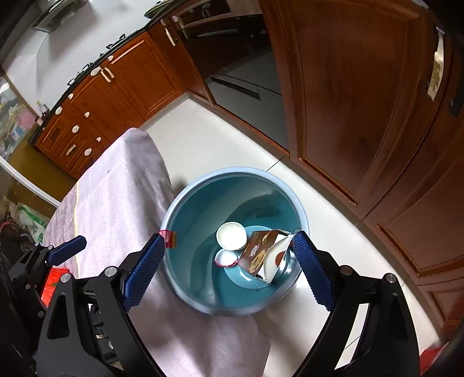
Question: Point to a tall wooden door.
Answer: 362,101

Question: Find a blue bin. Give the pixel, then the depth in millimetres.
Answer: 203,203, 346 mm

